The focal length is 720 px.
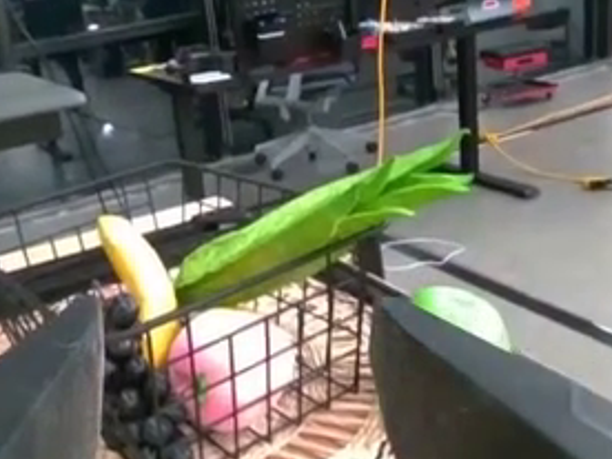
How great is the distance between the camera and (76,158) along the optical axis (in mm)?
3605

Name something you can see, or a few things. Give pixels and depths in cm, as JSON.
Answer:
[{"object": "basket", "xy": [278, 358], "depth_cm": 44.7}]

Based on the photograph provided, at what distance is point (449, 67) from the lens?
4.42 m

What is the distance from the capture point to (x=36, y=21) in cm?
337.1

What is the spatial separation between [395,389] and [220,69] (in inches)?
98.26

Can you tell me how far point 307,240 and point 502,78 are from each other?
4.50m

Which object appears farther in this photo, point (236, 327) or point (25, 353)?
point (236, 327)

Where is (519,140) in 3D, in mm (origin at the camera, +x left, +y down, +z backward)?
(-1076, -464, -3945)

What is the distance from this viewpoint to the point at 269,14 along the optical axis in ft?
7.79

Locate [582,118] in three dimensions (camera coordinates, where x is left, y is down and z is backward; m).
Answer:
(-1.463, -0.608, -4.188)

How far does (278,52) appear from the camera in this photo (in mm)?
2418

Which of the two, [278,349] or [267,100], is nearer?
[278,349]

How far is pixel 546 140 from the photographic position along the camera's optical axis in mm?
3908

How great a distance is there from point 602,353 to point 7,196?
2760 mm

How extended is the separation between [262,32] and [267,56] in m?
0.08

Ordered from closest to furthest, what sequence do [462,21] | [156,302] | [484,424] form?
[484,424] < [156,302] < [462,21]

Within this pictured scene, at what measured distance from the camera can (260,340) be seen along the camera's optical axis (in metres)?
0.44

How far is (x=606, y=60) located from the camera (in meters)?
5.32
